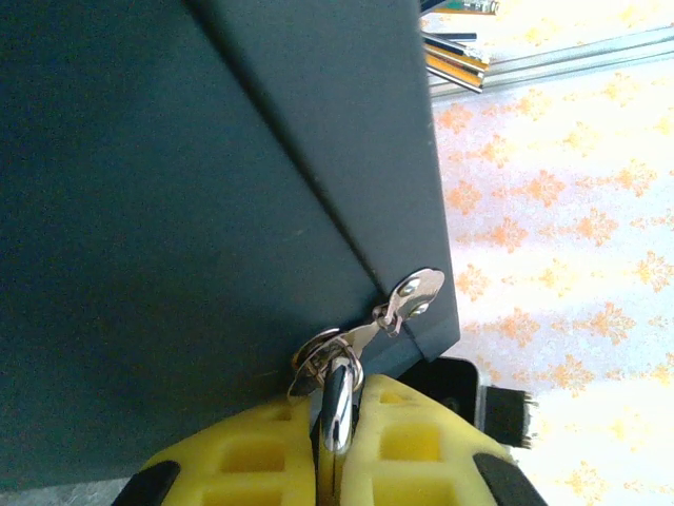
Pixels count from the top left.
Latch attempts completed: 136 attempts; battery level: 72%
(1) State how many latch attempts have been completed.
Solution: 136 attempts
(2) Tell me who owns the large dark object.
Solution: The photo can't show who owns it.
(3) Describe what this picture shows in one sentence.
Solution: A gripper with yellow fingers is at a shiny metal latch on a large dark box-like object, with an orange-and-white floral patterned surface to the right.
(4) Depth check: is pixel column 622, row 351 in front of the silvery hasp at pixel column 414, row 294 from the camera's point of view? Yes or no?
Solution: No
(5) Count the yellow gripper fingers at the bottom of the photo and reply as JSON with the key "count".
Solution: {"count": 2}
